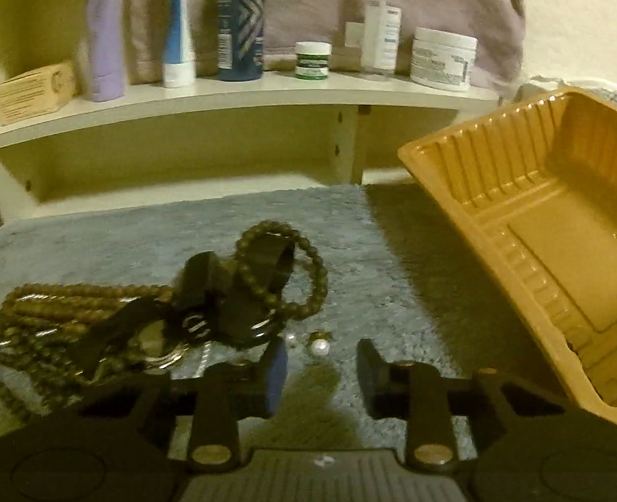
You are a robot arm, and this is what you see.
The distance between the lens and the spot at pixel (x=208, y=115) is 0.357 meters.
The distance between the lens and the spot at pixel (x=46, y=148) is 0.327 meters.
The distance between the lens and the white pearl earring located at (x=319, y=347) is 0.189 meters.
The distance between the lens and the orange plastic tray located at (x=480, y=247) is 0.195 meters.
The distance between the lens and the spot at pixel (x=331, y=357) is 0.191 meters.
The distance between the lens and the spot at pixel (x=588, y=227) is 0.244 meters.
